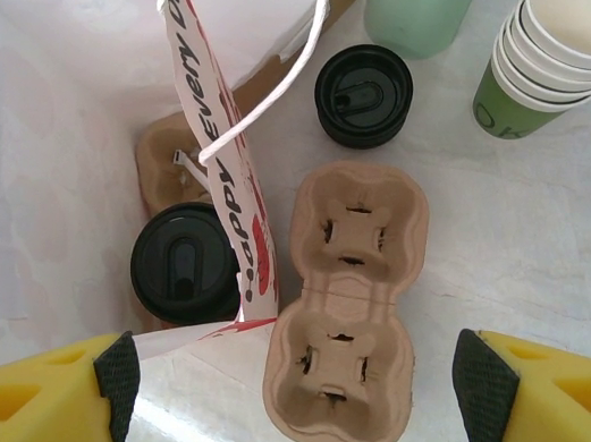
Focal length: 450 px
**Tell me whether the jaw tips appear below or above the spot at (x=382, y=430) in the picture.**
Above

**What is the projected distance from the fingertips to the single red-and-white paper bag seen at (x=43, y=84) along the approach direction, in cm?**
22.2 centimetres

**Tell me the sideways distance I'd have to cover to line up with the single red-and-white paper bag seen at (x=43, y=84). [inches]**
6.4 inches left

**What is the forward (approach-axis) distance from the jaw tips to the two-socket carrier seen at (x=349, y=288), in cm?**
20.0 centimetres

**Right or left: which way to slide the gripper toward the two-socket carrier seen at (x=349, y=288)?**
Right

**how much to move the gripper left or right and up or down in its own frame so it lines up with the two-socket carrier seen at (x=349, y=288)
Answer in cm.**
4.5 centimetres right / 14.4 centimetres down

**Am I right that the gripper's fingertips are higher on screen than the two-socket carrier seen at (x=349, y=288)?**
No

